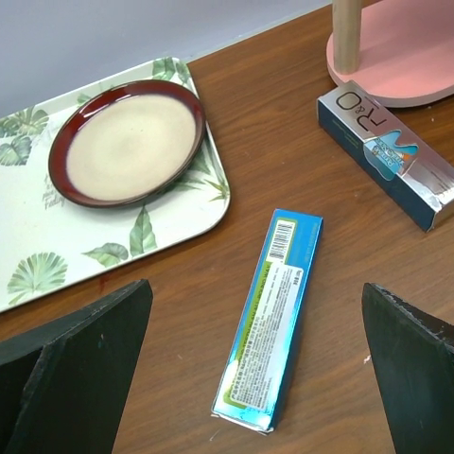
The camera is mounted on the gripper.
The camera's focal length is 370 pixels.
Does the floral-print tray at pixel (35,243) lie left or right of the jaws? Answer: I'm going with left.
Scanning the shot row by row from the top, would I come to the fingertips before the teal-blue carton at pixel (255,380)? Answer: Yep.
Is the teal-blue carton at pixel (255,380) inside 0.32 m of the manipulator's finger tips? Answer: Yep
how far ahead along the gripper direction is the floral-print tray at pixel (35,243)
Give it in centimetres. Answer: 19.7 cm along the approach axis.
